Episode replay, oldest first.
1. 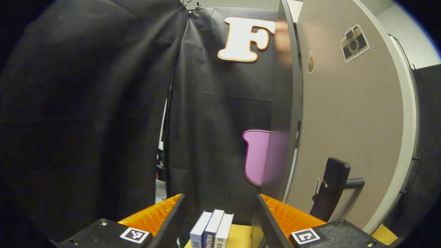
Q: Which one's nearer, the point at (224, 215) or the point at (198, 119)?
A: It looks like the point at (224, 215) is nearer.
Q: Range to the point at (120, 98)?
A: The camera is 16.4 inches from the point at (120, 98).
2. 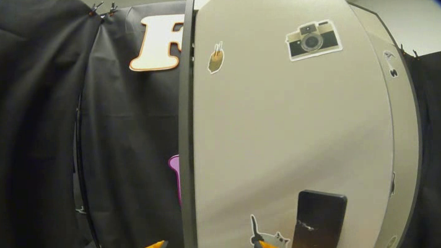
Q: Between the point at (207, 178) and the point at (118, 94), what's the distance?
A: Looks like 22.0 inches.
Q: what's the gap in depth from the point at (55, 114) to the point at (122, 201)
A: Something like 4.1 inches.
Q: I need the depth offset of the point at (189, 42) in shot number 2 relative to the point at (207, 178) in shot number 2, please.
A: Around 2.6 inches, I think.
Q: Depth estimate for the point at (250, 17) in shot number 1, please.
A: Looks like 24.2 inches.
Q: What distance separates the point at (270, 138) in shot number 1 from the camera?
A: 21.5 inches or so.
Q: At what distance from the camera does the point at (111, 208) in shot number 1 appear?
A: Somewhere near 15.5 inches.
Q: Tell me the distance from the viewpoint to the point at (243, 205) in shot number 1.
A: 26.0 inches, roughly.
